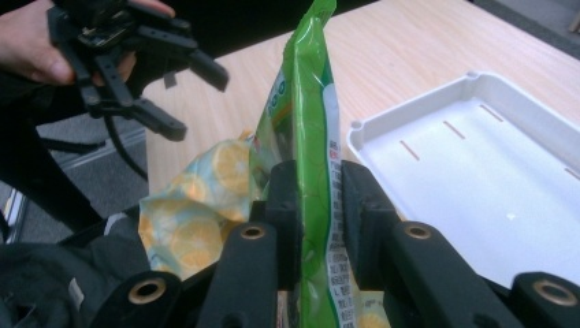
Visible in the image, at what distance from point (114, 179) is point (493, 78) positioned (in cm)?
135.3

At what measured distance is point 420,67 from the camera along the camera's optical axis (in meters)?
0.447

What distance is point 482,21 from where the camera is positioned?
1.612 ft

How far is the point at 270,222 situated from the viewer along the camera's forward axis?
0.246 ft

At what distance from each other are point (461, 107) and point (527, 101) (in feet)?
0.224

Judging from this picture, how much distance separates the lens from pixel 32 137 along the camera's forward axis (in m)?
0.427

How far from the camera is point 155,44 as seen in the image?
0.850 feet

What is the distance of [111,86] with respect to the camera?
0.227 m

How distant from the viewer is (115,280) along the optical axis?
1.139 ft

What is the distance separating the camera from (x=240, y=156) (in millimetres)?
268

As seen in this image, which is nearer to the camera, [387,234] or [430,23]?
[387,234]

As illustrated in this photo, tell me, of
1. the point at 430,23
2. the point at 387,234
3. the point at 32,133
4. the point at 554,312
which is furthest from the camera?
the point at 430,23

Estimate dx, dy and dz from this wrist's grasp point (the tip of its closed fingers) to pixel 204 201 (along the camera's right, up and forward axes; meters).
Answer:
(-0.083, -0.026, 0.149)

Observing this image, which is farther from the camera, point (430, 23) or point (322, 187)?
point (430, 23)

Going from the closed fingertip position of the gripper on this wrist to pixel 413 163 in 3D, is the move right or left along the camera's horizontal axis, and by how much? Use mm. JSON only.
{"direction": "right", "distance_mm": 135}

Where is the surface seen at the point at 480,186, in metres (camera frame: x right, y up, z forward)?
(0.204, -0.024, 0.314)

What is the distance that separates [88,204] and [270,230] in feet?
1.943

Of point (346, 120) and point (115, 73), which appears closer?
point (115, 73)

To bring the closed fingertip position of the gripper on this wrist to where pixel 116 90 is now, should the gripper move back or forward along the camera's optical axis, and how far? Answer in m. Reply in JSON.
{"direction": "forward", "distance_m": 0.115}

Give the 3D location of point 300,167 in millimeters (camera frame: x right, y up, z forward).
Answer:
(3, -1, 85)

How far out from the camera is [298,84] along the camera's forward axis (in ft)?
0.286

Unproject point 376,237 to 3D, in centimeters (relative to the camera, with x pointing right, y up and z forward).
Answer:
(2.2, -1.8, 7.5)

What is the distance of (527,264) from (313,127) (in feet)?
0.947

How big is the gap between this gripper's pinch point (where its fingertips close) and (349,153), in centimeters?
25.6

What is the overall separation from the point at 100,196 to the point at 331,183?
4.540ft

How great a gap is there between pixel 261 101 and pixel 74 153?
1355 mm

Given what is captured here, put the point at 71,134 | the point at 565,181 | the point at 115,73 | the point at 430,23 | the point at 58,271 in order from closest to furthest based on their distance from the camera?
the point at 115,73
the point at 565,181
the point at 58,271
the point at 430,23
the point at 71,134
